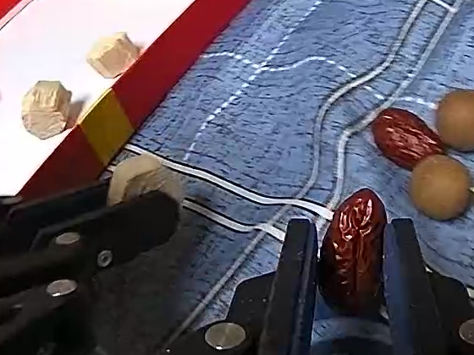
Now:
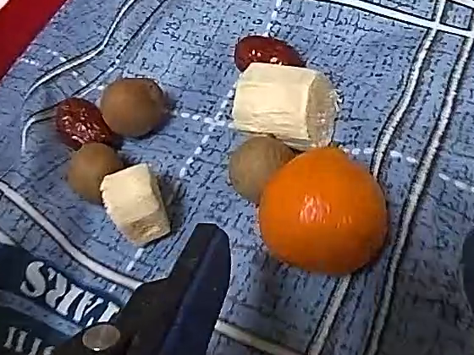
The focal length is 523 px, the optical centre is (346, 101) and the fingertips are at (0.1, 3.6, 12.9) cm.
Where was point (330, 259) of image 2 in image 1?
out of view
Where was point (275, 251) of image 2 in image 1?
out of view
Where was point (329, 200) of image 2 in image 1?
out of view
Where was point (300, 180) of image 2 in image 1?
out of view
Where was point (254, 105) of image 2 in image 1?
out of view
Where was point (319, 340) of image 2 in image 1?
out of view
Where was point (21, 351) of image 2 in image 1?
out of view
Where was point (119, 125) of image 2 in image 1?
[453, 139]
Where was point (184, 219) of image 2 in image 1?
out of view
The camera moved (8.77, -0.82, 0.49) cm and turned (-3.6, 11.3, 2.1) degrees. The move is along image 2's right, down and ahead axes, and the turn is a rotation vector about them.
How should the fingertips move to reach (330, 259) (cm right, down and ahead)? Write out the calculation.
In image 1: out of view, so can't triangulate
Depth ~ 13.0 cm
Right of the camera ~ -0.4 cm
Down from the camera ~ 4.1 cm
Offset = (right, down, depth) - fingertips = (-0.4, 4.1, 13.0) - (0.1, 3.6, 12.9) = (-0.5, 0.5, 0.1) cm
Is that point where the fingertips would close? yes
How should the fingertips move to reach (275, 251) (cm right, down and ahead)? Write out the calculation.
In image 1: out of view, so can't triangulate
Depth ~ 13.7 cm
Right of the camera ~ -1.9 cm
Down from the camera ~ 4.1 cm
Offset = (right, down, depth) - fingertips = (-1.9, 4.1, 13.7) - (0.1, 3.6, 12.9) = (-2.0, 0.5, 0.8) cm
Is that point where the fingertips would close? maybe
